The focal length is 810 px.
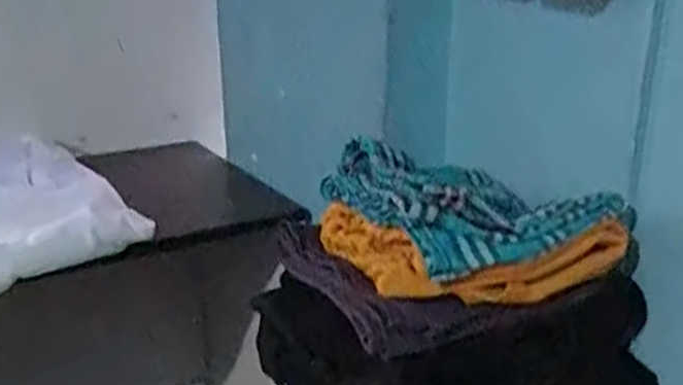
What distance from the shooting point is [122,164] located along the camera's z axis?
1.092m

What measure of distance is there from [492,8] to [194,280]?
17.04 inches

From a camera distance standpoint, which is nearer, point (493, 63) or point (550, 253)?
point (550, 253)

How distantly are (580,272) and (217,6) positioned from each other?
0.666 meters

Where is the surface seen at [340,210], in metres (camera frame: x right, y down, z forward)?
(-0.001, 0.014, 0.648)

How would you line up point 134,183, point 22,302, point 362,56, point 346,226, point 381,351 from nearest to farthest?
point 381,351 < point 346,226 < point 22,302 < point 134,183 < point 362,56

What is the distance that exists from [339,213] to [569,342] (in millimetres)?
201

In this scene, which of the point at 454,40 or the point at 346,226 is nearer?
the point at 346,226

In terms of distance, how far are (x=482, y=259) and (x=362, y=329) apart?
98 millimetres

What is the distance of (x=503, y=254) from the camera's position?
0.568 m

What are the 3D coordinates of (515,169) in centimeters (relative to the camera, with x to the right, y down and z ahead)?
(18.2, -2.4, 85.1)

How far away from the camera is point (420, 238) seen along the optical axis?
1.840 feet

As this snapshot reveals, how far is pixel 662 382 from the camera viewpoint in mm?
658

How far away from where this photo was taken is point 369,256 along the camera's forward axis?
2.000ft

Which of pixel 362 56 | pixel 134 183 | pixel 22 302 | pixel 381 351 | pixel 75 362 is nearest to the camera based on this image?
pixel 381 351

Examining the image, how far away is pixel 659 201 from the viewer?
0.629 meters

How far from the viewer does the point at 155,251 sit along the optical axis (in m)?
0.846

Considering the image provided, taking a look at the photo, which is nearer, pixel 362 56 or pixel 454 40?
pixel 454 40

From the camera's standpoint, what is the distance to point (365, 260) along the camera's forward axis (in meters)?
0.609

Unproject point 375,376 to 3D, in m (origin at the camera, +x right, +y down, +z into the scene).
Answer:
(0.024, 0.131, 0.580)

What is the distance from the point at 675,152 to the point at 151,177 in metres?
0.714

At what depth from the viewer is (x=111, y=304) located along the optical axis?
86.7cm
